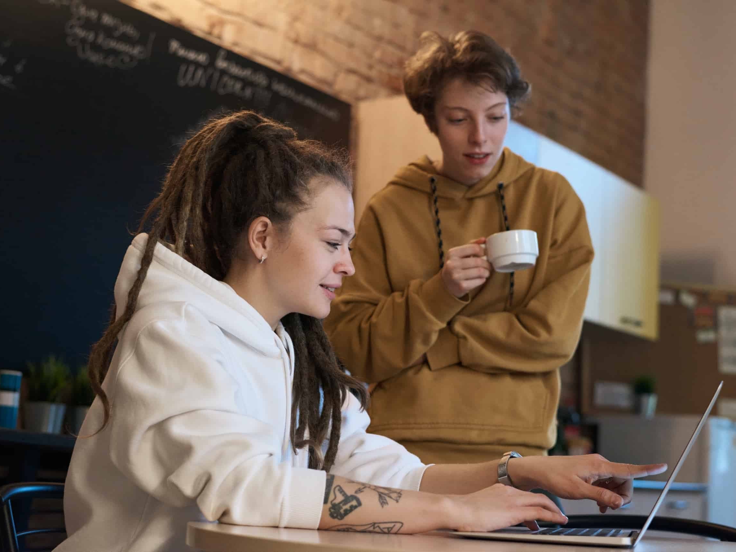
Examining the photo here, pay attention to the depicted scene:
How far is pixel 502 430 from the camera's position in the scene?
182cm

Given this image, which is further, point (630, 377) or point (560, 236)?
point (630, 377)

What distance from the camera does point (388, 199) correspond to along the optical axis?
208cm

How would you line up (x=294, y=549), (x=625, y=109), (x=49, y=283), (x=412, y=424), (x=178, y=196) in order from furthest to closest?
(x=625, y=109) > (x=49, y=283) > (x=412, y=424) > (x=178, y=196) > (x=294, y=549)

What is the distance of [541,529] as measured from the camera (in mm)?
1227

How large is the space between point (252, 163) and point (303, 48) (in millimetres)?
2454

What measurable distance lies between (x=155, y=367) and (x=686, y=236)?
5134 millimetres

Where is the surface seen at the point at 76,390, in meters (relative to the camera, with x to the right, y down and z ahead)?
(-0.88, 0.34, 2.61)

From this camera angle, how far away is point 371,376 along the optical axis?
1.93 m

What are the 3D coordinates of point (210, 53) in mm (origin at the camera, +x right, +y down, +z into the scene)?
(-598, -842, 3306)

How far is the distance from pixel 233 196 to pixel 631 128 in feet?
16.3

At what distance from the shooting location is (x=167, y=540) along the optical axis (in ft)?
3.64

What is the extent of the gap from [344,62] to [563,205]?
2.15 metres

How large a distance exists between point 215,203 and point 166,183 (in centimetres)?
8

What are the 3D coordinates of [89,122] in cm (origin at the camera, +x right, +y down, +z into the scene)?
(-92, -51, 289)

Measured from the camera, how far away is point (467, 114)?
78.0 inches

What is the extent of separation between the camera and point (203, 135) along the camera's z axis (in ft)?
4.64

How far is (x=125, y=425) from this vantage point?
3.50 feet

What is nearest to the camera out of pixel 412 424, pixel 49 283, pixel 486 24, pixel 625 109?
pixel 412 424

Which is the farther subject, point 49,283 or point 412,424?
point 49,283

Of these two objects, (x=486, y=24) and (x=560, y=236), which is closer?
(x=560, y=236)

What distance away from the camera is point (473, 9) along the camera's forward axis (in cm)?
461

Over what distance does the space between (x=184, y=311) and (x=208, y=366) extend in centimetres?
11
